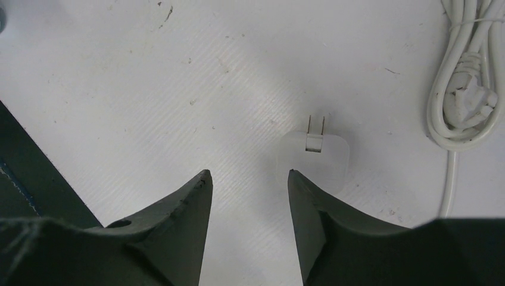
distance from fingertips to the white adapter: 106 millimetres
